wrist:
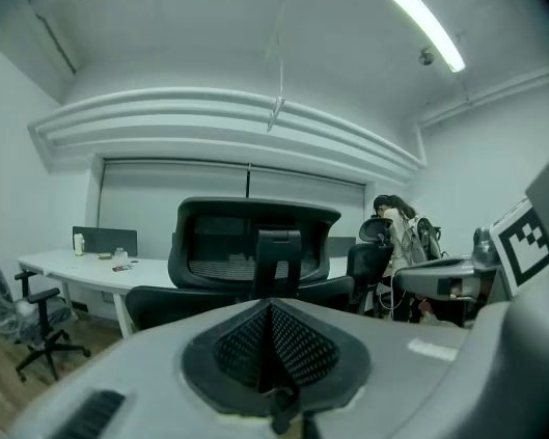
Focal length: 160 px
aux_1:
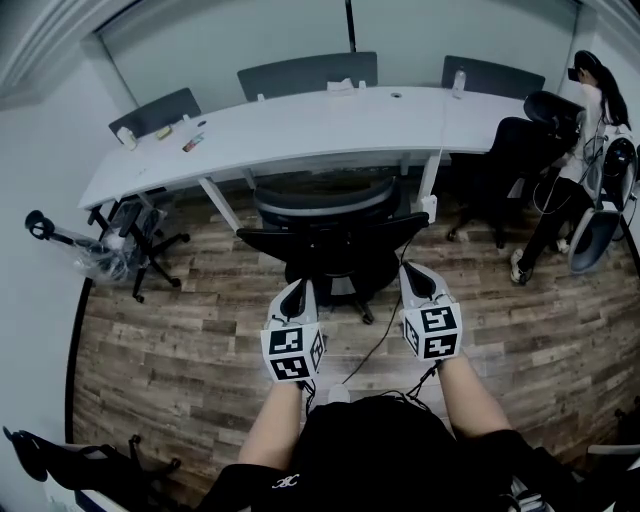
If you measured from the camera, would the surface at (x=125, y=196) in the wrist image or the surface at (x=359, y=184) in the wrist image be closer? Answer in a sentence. The surface at (x=125, y=196) in the wrist image is the nearer one.
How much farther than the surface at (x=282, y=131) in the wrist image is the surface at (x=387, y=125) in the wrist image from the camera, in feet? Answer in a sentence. The surface at (x=387, y=125) in the wrist image is 1.7ft farther back.
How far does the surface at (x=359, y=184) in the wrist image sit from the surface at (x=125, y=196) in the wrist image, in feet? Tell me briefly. Roughly 9.6ft in a straight line.
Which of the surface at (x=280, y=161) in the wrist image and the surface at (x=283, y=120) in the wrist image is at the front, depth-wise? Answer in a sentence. Pretty sure it's the surface at (x=283, y=120) in the wrist image.
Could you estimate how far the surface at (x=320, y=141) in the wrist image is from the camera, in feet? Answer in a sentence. The depth is 5.3ft.
